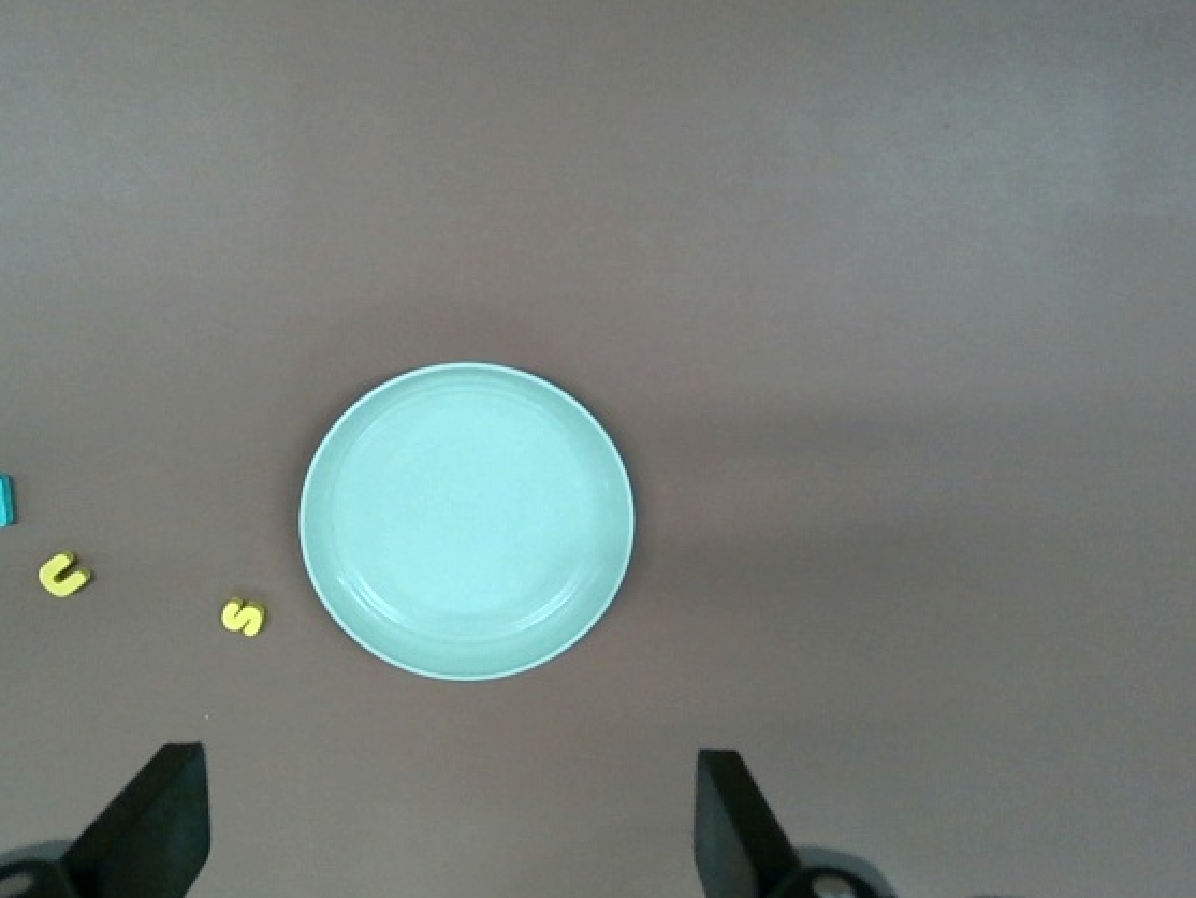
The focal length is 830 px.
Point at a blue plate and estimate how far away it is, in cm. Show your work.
Pixel: (469, 499)
Edge pixels: (301, 522), (632, 522)
Apparent size = 632 - 301 = 331 px
True size ≈ 19.6 cm
Distance from the camera = focal length × true size / apparent size = 830 × 19.6 / 331 = 49.1 cm
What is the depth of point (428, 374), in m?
0.477
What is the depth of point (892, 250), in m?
0.488
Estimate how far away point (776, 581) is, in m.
0.535
